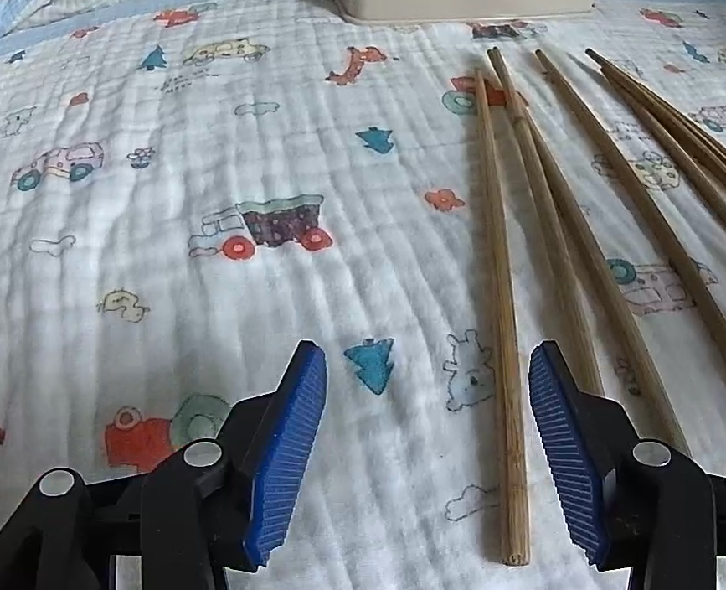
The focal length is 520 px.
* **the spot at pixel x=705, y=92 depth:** 26.3 centimetres.
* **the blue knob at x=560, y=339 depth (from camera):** Not in frame.
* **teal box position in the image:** No teal box in this image.
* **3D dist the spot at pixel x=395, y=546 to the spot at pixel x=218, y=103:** 20.8 centimetres.
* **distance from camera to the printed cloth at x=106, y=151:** 21.6 centimetres.
